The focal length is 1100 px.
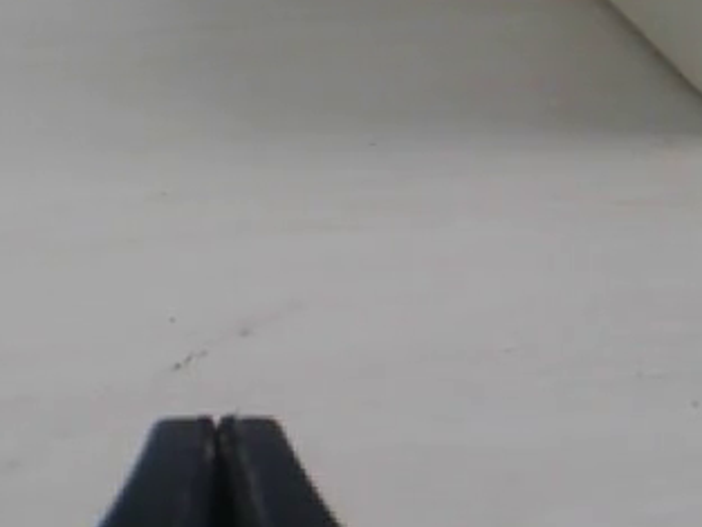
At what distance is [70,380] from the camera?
37.0 cm

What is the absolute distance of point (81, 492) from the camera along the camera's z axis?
1.093 ft

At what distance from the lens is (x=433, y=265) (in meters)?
0.416

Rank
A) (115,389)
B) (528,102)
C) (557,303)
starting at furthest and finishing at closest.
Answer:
1. (528,102)
2. (557,303)
3. (115,389)

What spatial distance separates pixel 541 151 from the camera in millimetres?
474

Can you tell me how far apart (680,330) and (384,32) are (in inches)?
9.54

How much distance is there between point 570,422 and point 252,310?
114mm

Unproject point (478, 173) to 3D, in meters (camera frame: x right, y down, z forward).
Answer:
(0.052, -0.037, 0.462)

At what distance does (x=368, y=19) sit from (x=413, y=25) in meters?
0.025

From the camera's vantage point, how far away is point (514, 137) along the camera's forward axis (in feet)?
1.582

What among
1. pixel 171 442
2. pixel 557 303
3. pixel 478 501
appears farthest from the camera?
pixel 557 303

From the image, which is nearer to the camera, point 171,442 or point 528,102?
point 171,442

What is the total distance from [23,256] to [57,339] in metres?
0.054

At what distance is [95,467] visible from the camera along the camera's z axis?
1.118 ft

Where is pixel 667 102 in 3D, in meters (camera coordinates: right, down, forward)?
(0.136, -0.071, 0.502)

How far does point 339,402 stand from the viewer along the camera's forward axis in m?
0.361

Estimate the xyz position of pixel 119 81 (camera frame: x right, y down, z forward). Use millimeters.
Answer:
(-114, -90, 532)

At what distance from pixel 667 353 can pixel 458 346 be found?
0.066 metres

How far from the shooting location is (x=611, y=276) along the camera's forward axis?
0.410 metres

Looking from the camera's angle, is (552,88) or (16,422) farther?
(552,88)

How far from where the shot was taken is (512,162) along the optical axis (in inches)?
18.45

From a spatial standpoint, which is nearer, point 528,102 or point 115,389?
point 115,389

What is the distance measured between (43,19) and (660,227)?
1.133ft
